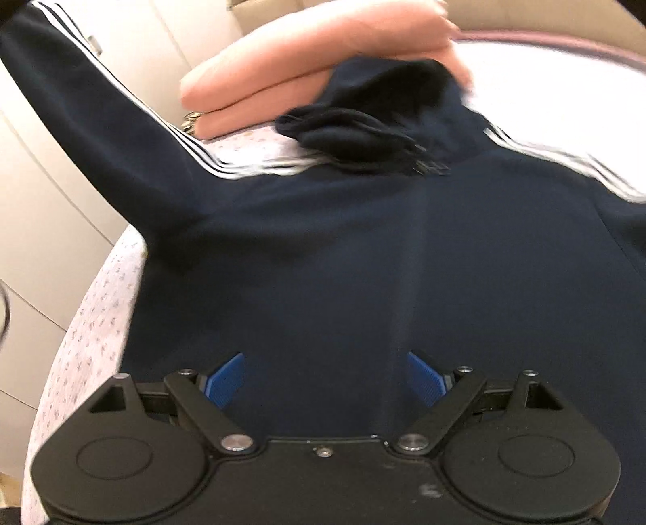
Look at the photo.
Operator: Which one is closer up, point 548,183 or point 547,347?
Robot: point 547,347
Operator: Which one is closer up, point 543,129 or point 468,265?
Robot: point 468,265
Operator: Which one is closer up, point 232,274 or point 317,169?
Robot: point 232,274
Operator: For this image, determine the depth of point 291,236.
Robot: roughly 0.283 metres
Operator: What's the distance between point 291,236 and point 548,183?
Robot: roughly 0.265 metres
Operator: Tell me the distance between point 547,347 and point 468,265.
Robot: roughly 0.087 metres
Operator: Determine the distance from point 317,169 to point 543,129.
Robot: roughly 0.331 metres
